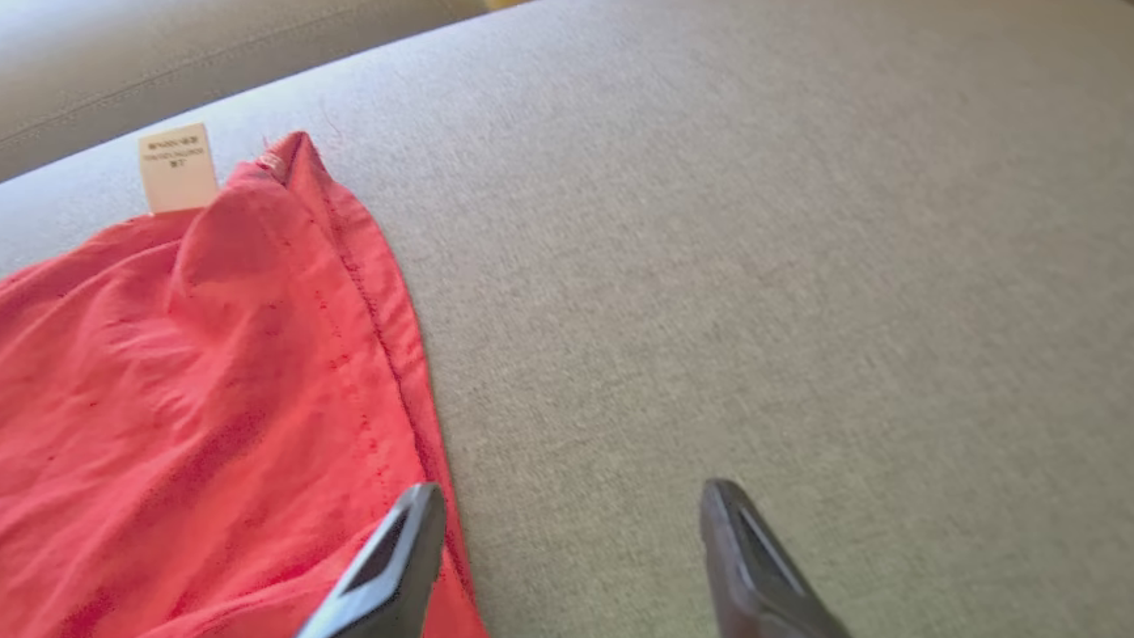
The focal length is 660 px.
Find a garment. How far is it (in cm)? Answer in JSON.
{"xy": [67, 476], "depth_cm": 18.0}
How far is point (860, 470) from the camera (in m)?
0.154
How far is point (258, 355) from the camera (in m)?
0.190
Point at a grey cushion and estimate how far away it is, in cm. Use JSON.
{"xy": [870, 233], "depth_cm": 19.8}
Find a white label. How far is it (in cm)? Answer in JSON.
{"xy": [177, 172], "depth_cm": 24.5}
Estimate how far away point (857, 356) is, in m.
0.172
